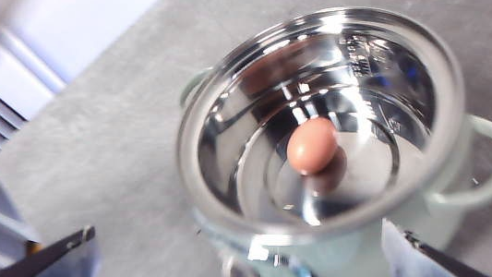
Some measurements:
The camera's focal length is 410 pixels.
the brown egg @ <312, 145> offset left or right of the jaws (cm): 6.2 right
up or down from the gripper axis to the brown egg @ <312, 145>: down
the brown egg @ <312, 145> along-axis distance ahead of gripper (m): 0.241
